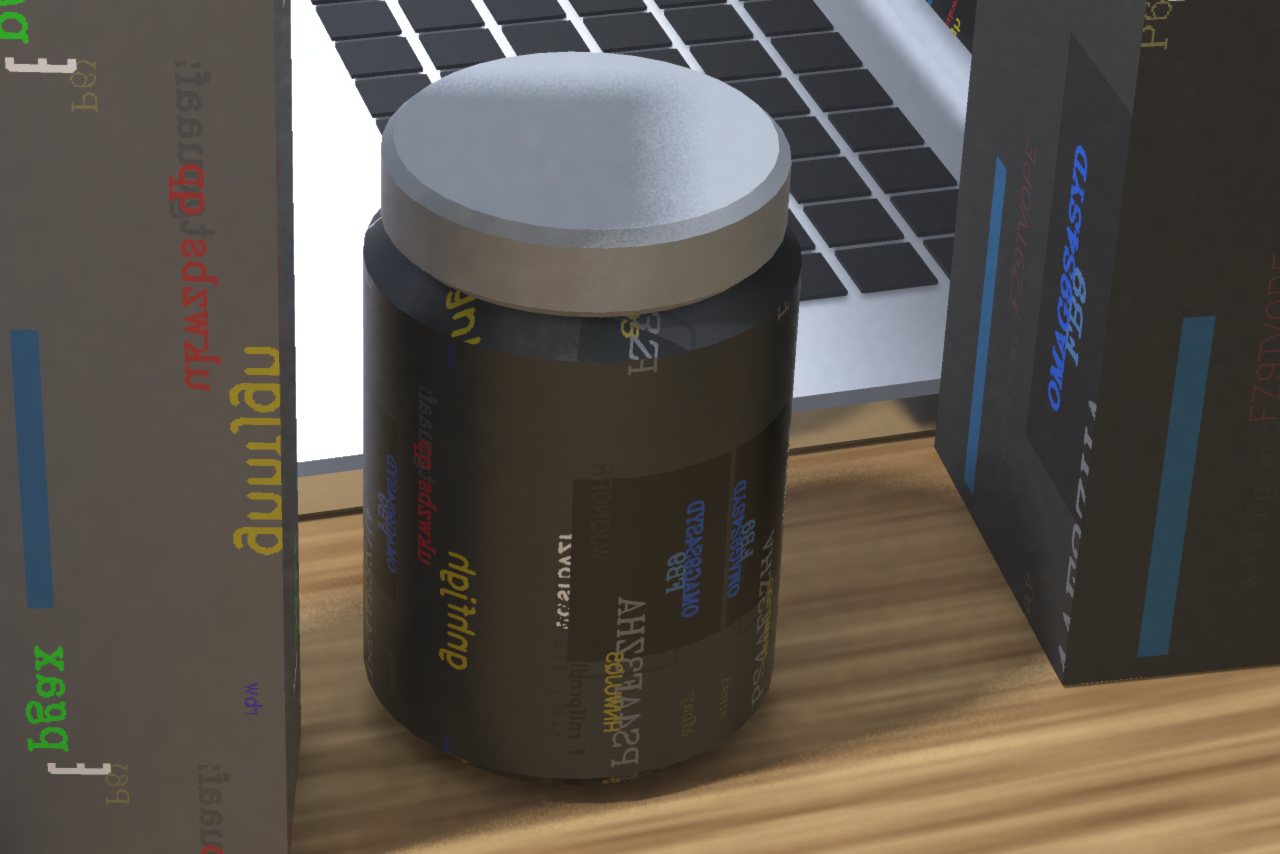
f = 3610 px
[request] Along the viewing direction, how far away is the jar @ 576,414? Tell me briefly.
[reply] The jar @ 576,414 has a depth from the camera of 549 millimeters.
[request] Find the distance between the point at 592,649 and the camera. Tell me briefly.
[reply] The camera is separated from the point at 592,649 by 572 millimeters.
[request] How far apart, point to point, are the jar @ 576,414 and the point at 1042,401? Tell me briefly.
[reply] The jar @ 576,414 and the point at 1042,401 sit about 106 millimeters from each other.
